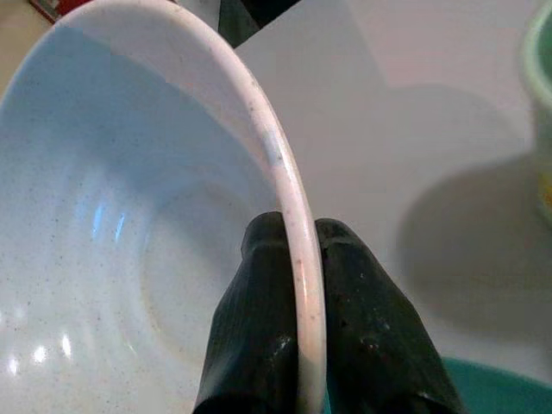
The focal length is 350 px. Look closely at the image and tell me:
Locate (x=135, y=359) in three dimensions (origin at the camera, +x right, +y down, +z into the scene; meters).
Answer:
(-0.059, 0.066, 0.147)

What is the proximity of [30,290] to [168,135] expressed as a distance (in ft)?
0.310

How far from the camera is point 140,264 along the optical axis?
153 millimetres

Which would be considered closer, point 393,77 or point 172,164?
point 172,164

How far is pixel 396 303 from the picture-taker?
0.062 meters

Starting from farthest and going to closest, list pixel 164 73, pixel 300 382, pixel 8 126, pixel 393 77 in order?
pixel 393 77, pixel 8 126, pixel 164 73, pixel 300 382

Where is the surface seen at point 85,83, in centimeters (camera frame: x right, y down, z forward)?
(-6.7, -4.2, 12.2)

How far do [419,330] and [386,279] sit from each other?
0.011 m

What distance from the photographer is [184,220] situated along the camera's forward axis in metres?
0.143

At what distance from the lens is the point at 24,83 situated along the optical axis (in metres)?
0.126

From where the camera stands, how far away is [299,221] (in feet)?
0.200

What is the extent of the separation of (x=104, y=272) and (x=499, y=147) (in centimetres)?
22.2

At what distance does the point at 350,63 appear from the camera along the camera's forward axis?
324 mm

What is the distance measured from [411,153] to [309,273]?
0.199 m

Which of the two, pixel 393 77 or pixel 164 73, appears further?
pixel 393 77

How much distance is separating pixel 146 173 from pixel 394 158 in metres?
0.166

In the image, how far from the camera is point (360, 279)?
63 mm

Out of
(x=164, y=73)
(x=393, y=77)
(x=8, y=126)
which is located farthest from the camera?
(x=393, y=77)

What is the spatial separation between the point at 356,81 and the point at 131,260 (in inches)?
9.49

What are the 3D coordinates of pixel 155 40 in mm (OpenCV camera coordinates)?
(-31, -41, 89)

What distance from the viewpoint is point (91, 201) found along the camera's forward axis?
0.497 ft

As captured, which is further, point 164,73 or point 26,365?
point 26,365

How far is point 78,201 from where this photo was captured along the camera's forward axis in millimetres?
151
